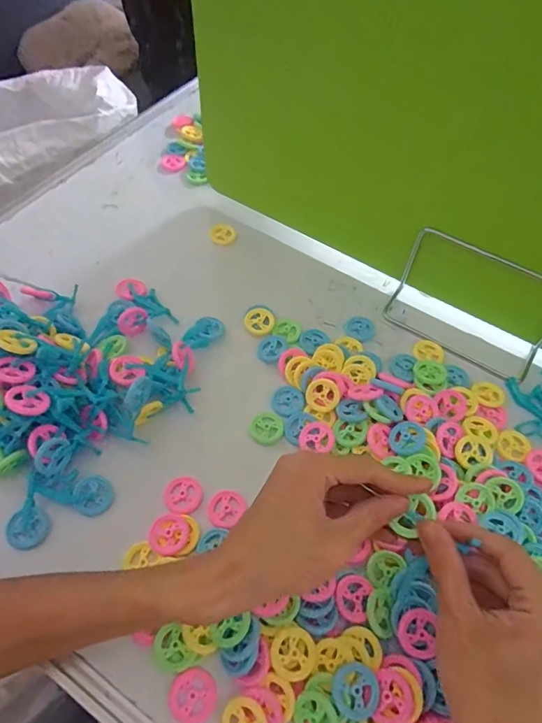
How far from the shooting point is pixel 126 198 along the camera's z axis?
0.576m

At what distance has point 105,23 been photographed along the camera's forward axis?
1127mm

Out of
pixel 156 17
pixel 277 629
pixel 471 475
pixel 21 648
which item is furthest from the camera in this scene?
pixel 156 17

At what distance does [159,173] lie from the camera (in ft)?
1.977

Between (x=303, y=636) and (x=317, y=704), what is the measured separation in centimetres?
3.7

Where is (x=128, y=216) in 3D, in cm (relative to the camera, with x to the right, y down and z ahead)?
(-17.1, -17.5, 55.9)

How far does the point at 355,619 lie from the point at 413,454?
0.415ft

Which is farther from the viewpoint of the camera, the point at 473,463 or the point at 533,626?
the point at 473,463

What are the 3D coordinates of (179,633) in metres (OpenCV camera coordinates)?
(-0.061, 0.183, 0.312)

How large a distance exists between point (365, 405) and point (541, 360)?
0.200m

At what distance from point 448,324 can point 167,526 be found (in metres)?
0.335

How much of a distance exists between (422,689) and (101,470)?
0.924 feet

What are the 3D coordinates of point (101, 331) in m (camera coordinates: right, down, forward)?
(-0.164, -0.029, 0.449)

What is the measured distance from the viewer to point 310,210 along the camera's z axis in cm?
64.4

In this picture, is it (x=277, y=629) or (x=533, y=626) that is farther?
(x=277, y=629)

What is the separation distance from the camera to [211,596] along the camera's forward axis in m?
0.249

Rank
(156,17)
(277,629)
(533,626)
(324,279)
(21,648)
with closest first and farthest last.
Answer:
(533,626), (21,648), (277,629), (324,279), (156,17)

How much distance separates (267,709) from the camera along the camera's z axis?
0.950 feet

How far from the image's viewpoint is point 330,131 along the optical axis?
0.592 m

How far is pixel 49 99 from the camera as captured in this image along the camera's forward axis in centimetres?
74.0

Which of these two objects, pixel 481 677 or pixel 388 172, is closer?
pixel 481 677

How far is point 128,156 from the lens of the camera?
2.031 ft

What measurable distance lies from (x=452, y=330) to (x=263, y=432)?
0.226 m
